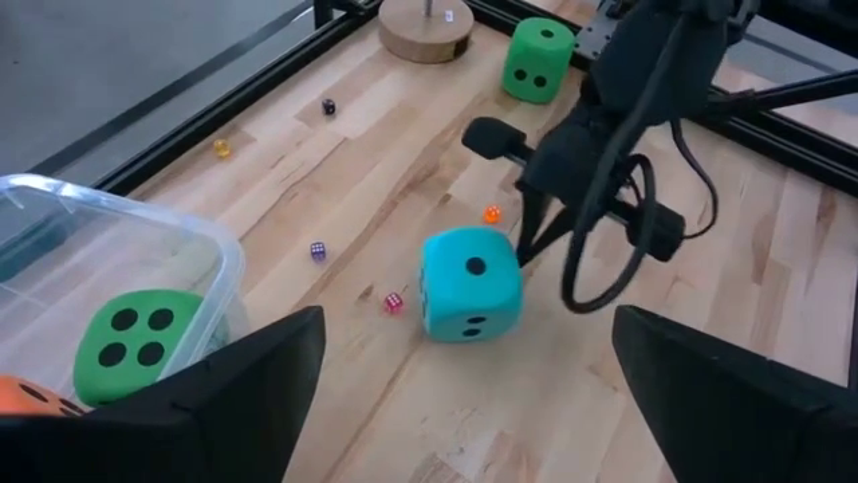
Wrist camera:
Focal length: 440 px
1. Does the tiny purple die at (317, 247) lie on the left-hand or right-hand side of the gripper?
left
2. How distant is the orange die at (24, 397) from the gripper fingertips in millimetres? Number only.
246
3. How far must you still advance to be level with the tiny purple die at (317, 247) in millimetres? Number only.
312
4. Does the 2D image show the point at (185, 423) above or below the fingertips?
below
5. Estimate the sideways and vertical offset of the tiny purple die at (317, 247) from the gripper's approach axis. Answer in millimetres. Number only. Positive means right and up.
(-127, -96)
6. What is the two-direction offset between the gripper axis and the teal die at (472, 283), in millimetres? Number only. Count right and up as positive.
(21, -95)
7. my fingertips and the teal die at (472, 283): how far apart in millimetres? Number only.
247
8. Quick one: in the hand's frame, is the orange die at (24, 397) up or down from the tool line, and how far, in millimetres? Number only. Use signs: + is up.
-90
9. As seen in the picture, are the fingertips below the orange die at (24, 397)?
no
